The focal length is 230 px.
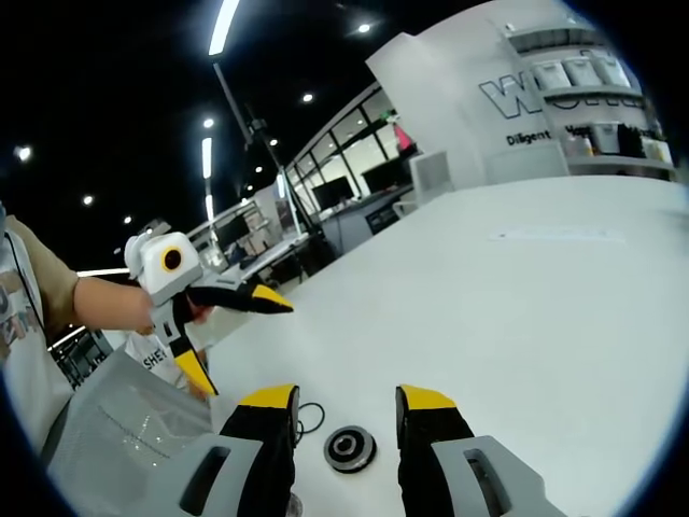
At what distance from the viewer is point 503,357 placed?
16.9 centimetres

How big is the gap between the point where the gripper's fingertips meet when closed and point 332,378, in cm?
14.4

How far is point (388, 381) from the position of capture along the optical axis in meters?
0.214

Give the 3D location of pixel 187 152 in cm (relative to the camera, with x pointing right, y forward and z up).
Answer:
(-215.6, 220.0, 166.2)

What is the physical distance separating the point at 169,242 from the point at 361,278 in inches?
15.29

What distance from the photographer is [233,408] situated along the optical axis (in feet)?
0.845

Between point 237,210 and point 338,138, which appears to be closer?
point 338,138

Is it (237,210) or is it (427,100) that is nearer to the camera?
(427,100)

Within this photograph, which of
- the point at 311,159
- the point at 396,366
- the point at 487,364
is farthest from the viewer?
the point at 311,159

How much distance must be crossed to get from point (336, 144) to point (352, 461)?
4.263 metres

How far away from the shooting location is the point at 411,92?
1.662 metres

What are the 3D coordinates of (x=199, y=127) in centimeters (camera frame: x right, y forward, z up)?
(-180.0, 191.7, 180.3)

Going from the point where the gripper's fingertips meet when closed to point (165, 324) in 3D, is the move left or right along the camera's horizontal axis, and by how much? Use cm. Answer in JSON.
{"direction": "left", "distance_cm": 19.1}

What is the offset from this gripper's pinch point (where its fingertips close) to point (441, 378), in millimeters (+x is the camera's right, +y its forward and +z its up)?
(86, 62, -37)

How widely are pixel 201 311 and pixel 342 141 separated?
3.976 meters

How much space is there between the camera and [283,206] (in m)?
0.826

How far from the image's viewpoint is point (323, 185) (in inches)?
99.54

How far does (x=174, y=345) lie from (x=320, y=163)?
456.6cm

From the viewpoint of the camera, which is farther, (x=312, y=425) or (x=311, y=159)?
(x=311, y=159)

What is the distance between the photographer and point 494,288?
0.857ft

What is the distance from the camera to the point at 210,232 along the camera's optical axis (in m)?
4.148

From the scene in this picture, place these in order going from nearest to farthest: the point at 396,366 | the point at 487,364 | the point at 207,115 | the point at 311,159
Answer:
the point at 487,364
the point at 396,366
the point at 207,115
the point at 311,159

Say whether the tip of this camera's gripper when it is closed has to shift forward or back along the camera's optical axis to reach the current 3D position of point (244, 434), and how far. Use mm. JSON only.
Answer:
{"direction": "back", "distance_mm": 65}

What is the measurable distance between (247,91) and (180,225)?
325.9 centimetres

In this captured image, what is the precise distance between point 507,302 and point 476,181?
2057mm

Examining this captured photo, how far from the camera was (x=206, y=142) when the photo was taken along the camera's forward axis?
204.5 cm

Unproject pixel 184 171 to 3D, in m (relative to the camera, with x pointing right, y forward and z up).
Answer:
(-2.449, 2.539, 1.557)
